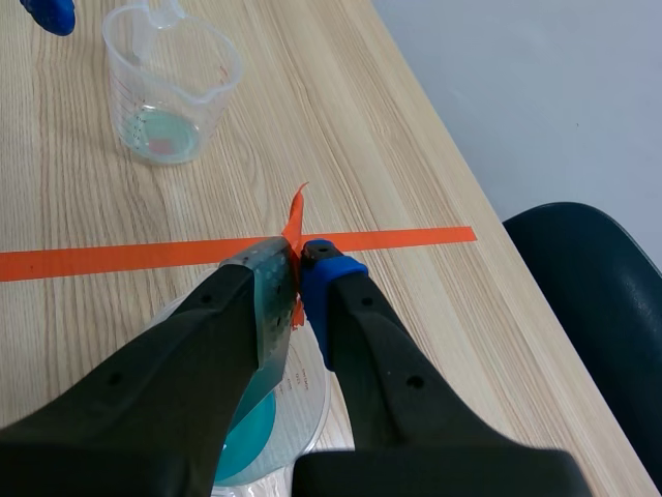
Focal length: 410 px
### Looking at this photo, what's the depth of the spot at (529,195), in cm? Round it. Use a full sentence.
Along the camera's viewing axis, the spot at (529,195) is 105cm out.

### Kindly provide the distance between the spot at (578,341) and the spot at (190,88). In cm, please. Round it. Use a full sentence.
The distance from the spot at (578,341) to the spot at (190,88) is 50cm.

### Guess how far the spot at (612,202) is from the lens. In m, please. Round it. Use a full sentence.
The spot at (612,202) lies at roughly 1.01m from the camera.

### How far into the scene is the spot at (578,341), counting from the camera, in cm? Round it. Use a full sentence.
The spot at (578,341) appears at a camera distance of 48cm.

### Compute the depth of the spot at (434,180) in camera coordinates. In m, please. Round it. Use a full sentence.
The range from the camera to the spot at (434,180) is 0.50m.

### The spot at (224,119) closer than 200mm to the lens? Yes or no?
No.

